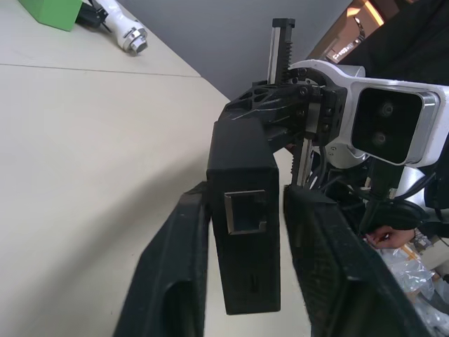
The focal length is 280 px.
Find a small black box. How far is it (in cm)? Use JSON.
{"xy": [241, 224], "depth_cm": 9.0}
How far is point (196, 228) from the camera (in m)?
0.072
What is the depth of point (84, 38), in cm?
43.1
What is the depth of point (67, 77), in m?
0.323
